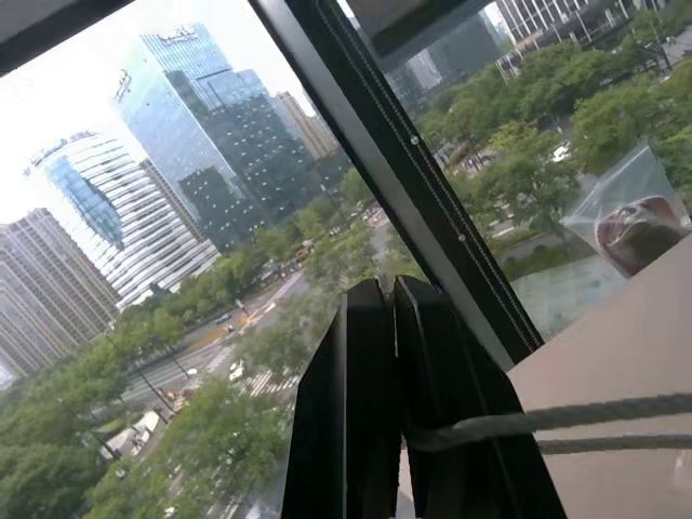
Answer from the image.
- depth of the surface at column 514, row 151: 0.96m
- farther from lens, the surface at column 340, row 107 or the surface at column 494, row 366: the surface at column 340, row 107
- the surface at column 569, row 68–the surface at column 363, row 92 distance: 0.48m
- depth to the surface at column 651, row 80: 0.93m
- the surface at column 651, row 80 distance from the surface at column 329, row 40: 0.72m
